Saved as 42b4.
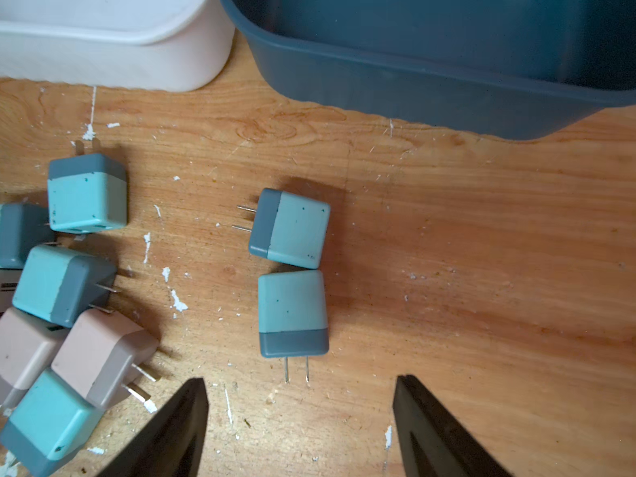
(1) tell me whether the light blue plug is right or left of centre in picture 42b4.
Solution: left
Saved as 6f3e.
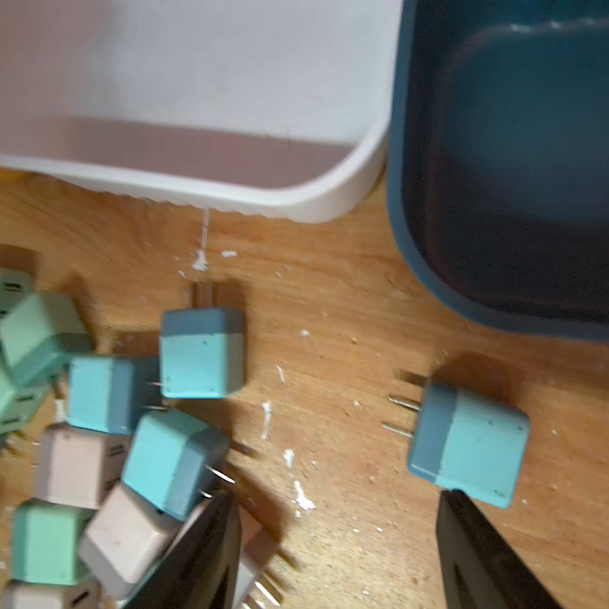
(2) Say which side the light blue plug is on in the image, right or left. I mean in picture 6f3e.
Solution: left
